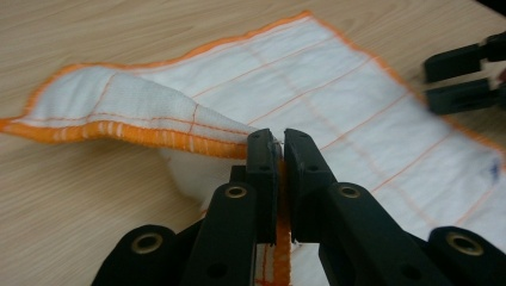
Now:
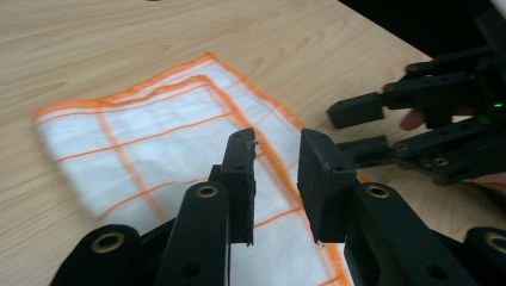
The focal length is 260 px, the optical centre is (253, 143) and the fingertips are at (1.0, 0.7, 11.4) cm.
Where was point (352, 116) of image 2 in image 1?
[447, 69]
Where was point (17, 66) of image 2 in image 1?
[157, 12]
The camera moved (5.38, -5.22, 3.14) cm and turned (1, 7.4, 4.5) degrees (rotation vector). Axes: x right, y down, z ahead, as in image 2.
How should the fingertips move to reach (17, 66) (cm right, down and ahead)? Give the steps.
Same point in image 1: (157, 12)
Lens distortion: small
Without the rotation = (157, 12) rotated by (-1, -7.4, -4.5) degrees = (107, 19)
Parallax in x = 107 - 17 = 90 px
Pixels from centre = 107 - 253 = -146 px
Depth = (focal length * move right - pixels from centre * move ahead) / parallax = (260 * 5.38 - (-146) * 3.14) / 90 = (1398.8 - (-458.44)) / 90 = 1857.24 / 90 = 20.6 cm
Right of the camera ≈ -18.9 cm
Down from the camera ≈ -6.2 cm
Offset = (right, down, depth) - fingertips = (-18.9, -6.2, 20.6) - (1.0, 0.7, 11.4) = (-19.9, -6.9, 9.2) cm
Would the fingertips close on that exact spot? no
